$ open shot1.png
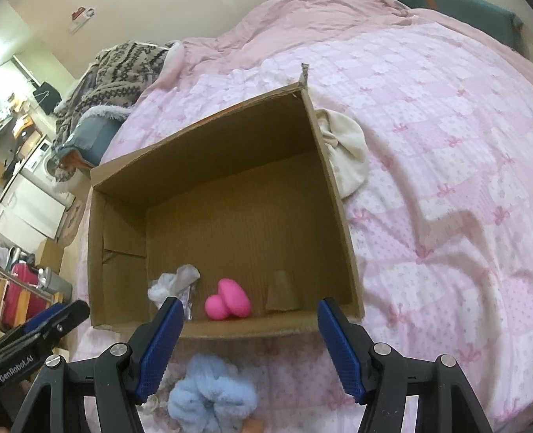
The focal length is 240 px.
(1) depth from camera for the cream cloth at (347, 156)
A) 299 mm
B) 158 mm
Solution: A
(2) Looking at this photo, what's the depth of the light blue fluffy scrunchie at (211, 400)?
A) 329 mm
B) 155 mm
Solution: B
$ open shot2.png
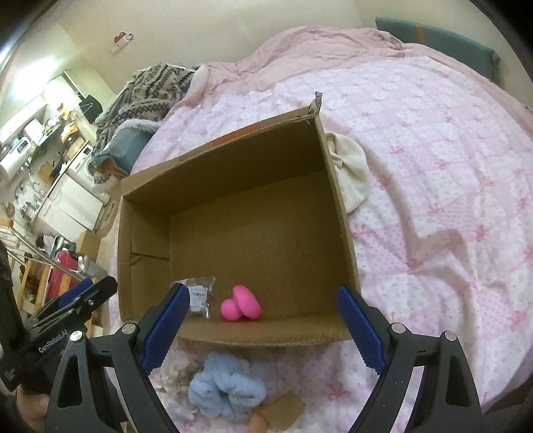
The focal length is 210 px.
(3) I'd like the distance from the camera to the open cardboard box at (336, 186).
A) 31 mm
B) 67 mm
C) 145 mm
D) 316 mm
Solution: C
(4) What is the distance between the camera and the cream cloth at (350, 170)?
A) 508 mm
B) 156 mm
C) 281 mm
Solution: C
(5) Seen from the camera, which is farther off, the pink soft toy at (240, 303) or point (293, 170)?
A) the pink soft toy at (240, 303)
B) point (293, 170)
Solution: B
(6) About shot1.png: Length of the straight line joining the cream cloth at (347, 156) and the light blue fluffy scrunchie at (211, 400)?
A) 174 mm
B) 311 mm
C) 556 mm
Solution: B
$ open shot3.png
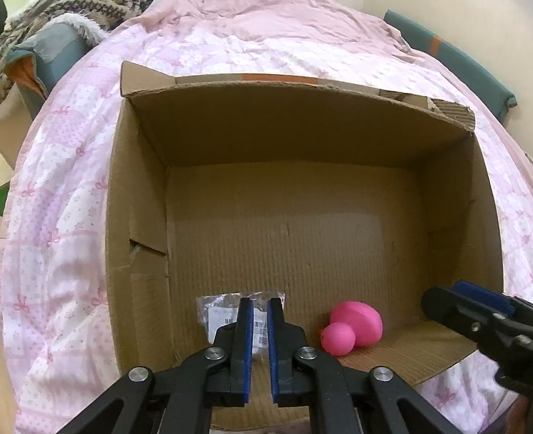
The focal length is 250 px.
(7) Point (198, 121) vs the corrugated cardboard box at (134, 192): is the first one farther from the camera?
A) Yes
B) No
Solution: A
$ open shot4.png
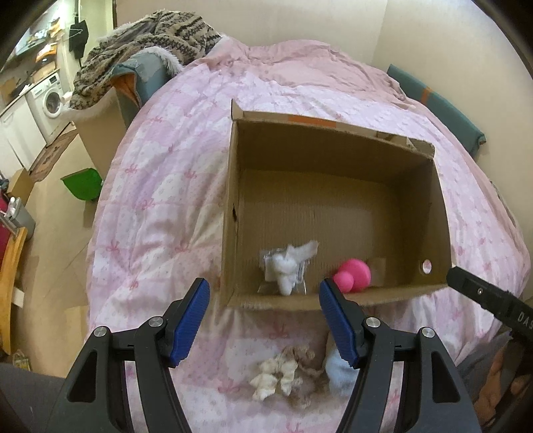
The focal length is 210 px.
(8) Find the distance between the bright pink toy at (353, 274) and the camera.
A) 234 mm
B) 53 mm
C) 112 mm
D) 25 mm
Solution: A
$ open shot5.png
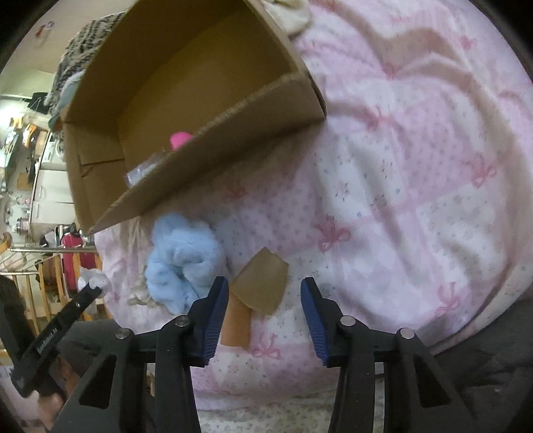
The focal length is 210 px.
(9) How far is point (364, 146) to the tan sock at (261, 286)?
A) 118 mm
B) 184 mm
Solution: A
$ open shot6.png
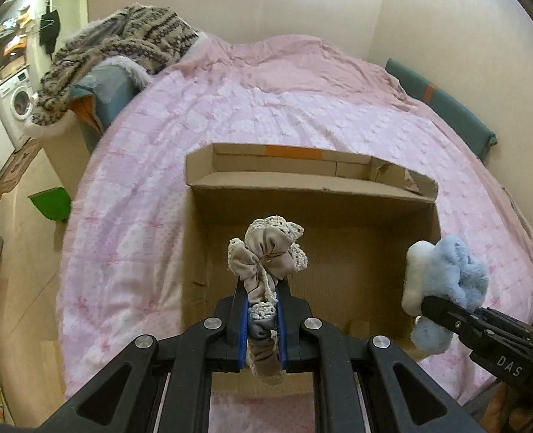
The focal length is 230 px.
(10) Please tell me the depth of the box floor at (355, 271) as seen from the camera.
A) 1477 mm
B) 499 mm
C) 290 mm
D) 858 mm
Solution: C
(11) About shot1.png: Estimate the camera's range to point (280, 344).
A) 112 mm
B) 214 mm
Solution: B
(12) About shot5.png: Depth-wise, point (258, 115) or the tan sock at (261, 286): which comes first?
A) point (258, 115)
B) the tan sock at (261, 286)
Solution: A
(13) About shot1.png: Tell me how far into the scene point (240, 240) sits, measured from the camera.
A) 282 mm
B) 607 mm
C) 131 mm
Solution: A
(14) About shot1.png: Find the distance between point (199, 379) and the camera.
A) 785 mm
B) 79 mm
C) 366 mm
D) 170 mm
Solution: D
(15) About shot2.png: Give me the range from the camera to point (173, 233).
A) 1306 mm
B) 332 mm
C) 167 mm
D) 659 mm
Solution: B
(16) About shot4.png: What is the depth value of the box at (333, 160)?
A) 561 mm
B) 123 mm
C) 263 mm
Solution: C
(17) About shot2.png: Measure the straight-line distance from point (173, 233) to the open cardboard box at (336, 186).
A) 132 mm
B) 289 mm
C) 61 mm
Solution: B
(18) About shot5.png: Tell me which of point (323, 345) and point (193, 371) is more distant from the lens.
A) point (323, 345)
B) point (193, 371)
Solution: B
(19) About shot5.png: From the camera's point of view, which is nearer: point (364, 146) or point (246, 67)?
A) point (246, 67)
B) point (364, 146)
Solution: B
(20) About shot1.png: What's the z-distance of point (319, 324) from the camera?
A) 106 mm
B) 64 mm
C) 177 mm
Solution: A
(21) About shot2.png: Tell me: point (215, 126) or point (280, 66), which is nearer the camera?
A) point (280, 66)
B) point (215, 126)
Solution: B
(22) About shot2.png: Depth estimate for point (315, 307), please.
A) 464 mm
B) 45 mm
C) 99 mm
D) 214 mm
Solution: D
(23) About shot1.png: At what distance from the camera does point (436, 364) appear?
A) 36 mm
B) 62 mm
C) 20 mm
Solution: B
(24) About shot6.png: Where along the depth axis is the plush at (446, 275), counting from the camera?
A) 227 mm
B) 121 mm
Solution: B
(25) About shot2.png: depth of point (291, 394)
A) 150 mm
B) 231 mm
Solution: A
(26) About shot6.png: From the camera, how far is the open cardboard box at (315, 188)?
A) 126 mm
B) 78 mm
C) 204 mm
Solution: C
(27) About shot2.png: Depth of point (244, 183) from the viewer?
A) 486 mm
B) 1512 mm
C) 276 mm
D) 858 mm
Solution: C
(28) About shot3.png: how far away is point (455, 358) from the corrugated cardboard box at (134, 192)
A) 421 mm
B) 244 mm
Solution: B
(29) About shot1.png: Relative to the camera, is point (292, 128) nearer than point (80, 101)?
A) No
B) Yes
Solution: B
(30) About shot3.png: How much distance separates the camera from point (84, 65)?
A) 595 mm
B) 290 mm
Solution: B
